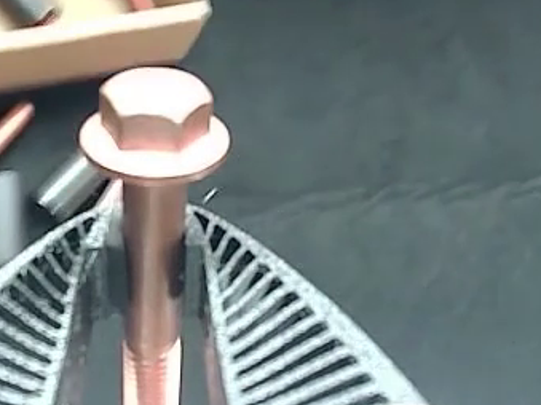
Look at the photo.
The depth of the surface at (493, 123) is 40 centimetres.
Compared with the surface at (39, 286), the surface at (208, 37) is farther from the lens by 23 centimetres.
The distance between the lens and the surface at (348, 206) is 34 centimetres.
